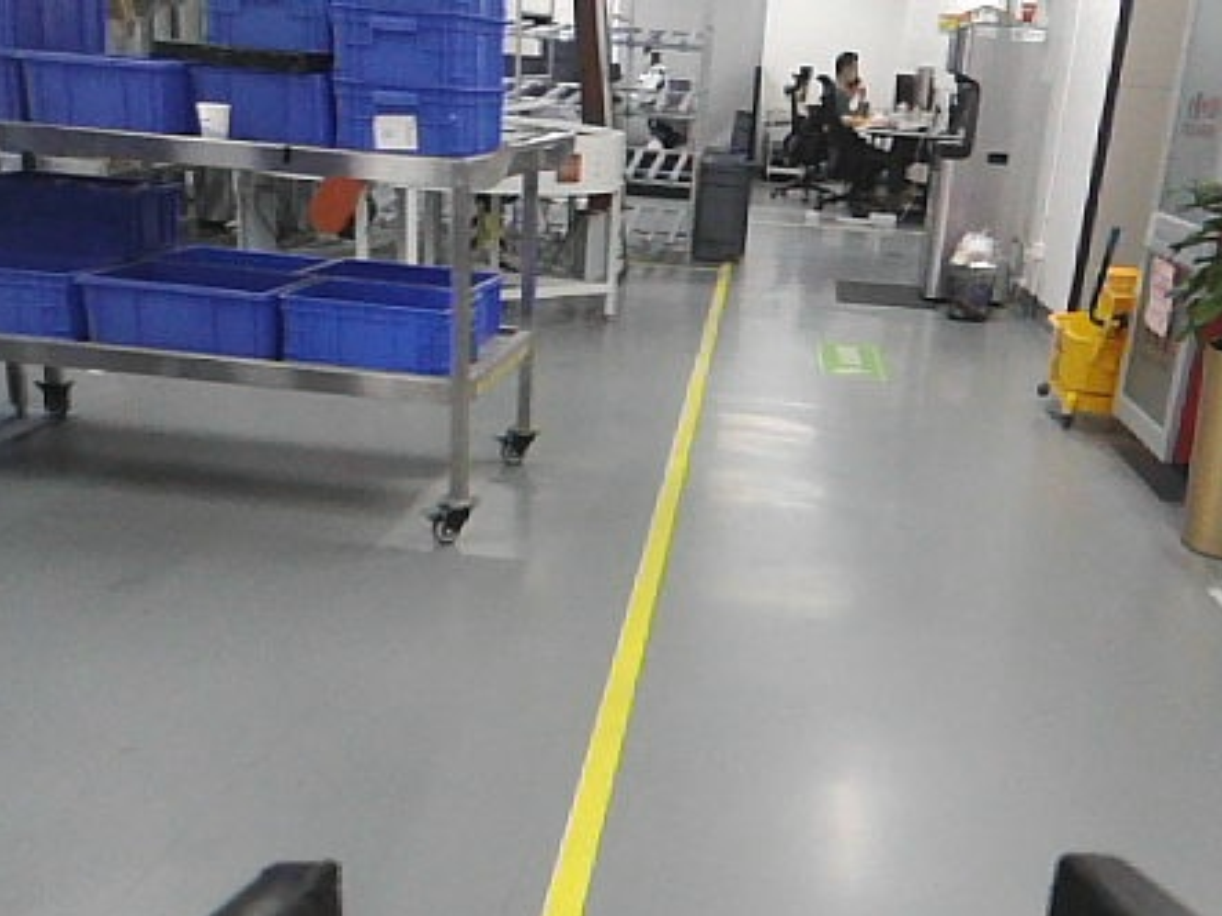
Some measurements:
Quick one: depth of the small blue crate at (133, 95), in m?
Answer:
3.12 metres
What's the overall length of the small blue crate at (133, 95), in m?
Answer:
0.36 metres
